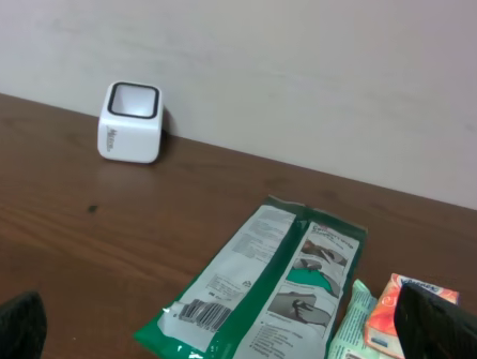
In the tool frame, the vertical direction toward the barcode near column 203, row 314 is down.
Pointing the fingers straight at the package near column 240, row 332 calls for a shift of 2cm right and 14cm down.
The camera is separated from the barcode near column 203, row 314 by 28cm.
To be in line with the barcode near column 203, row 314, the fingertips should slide 1cm left.
